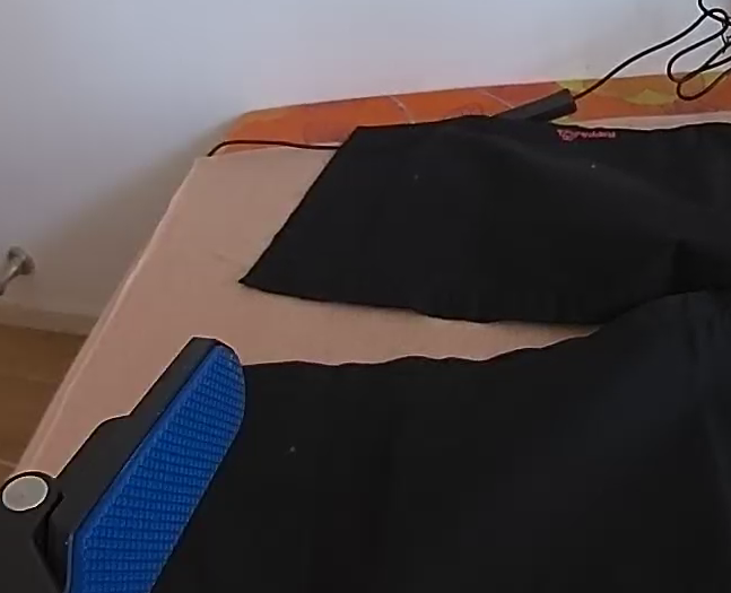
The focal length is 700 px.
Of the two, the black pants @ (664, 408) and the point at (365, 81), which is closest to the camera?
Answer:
black pants @ (664, 408)
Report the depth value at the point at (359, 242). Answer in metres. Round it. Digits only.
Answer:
0.48
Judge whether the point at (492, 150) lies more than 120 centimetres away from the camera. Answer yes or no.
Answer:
no
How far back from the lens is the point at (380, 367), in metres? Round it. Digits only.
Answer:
0.38
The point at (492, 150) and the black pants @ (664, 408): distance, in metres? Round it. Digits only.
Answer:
0.26
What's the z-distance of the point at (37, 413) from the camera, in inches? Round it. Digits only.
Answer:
37
